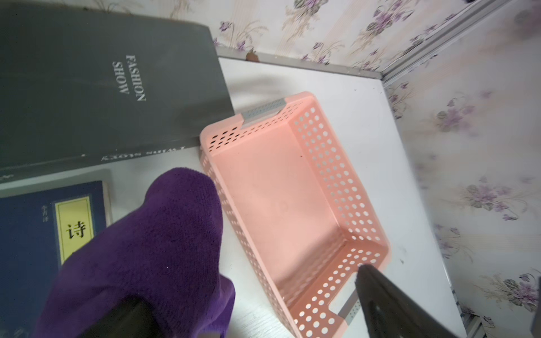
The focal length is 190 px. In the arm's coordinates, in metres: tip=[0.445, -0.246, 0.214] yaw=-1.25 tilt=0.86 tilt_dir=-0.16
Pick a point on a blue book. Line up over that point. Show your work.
Blue book: at (51, 221)
Spot straight below the gripper: (199, 241)
Error right in the image ≈ -0.154 m
Error up in the image ≈ 0.026 m
Image right, in the arm's axes = (cos(yaw), sin(yaw)) = (cos(-1.25), sin(-1.25)) = (0.315, -0.949)
Image up, in the arm's axes = (-sin(yaw), cos(yaw)) = (0.949, 0.315)
Move = error right × image right + error up × image up = -0.154 × (0.315, -0.949) + 0.026 × (0.949, 0.315) = (-0.024, 0.154) m
Goal = tip + move = (0.445, -0.246) + (-0.024, 0.154) = (0.421, -0.092) m
Distance to move = √((-0.024)² + 0.154²) = 0.156 m
Lined up before moving (within 0.02 m)? 0.156 ≥ 0.02, so no
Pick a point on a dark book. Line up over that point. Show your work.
Dark book: at (113, 89)
Spot straight below the gripper: (199, 241)
Error right in the image ≈ -0.119 m
Error up in the image ≈ 0.170 m
Image right, in the arm's axes = (cos(yaw), sin(yaw)) = (cos(-1.25), sin(-1.25)) = (0.315, -0.949)
Image up, in the arm's axes = (-sin(yaw), cos(yaw)) = (0.949, 0.315)
Move = error right × image right + error up × image up = -0.119 × (0.315, -0.949) + 0.170 × (0.949, 0.315) = (0.124, 0.166) m
Goal = tip + move = (0.445, -0.246) + (0.124, 0.166) = (0.569, -0.080) m
Distance to move = √(0.124² + 0.166²) = 0.207 m
Lined up before moving (within 0.02 m)? 0.207 ≥ 0.02, so no
